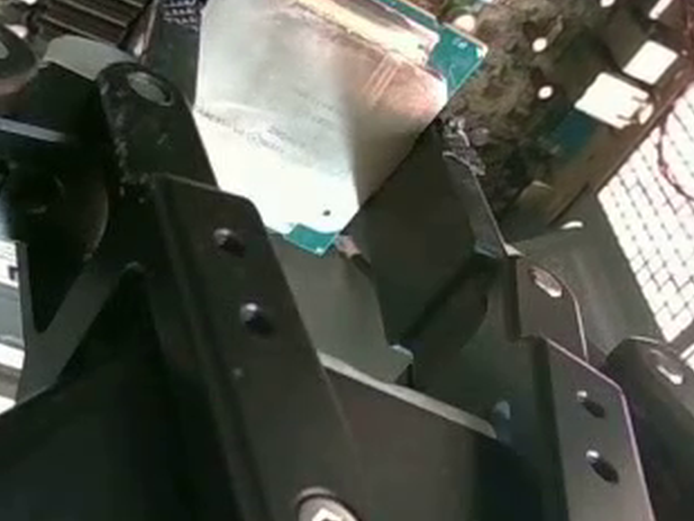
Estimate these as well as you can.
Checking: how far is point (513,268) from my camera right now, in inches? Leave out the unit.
4.8
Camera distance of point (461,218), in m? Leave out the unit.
0.132
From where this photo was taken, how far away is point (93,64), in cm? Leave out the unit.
11.4
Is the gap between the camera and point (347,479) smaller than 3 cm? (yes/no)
No
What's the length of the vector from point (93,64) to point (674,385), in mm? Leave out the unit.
84
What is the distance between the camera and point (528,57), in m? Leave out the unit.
0.348
